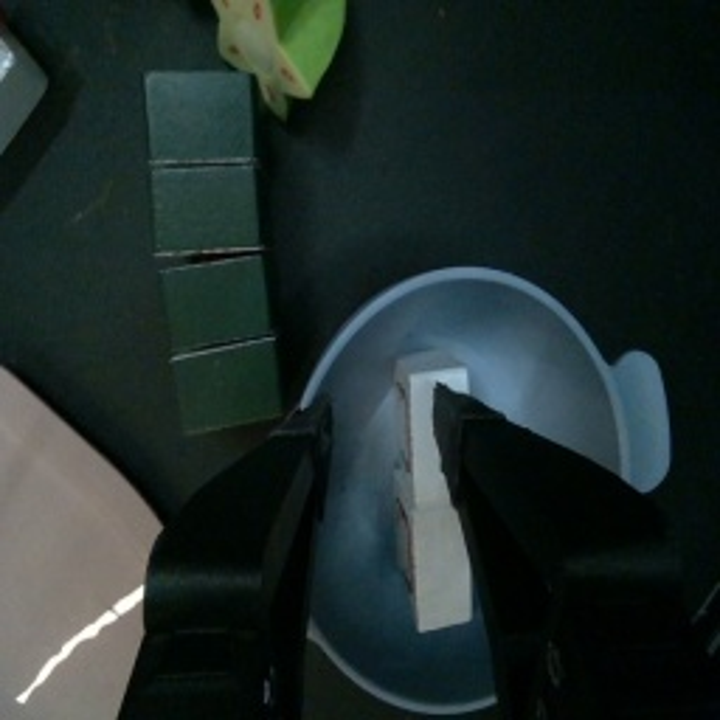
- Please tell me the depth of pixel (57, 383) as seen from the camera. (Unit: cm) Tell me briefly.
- Relative to the camera, pixel (57, 383) sits at a depth of 21.0 cm.
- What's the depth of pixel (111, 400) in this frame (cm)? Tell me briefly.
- The z-distance from the camera to pixel (111, 400) is 21.2 cm.
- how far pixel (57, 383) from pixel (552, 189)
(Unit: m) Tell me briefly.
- From pixel (57, 383) to pixel (552, 189) it is 0.254 m.
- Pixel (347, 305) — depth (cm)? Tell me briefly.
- Along the camera's viewing axis, pixel (347, 305) is 22.1 cm out.
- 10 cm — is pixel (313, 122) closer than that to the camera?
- no
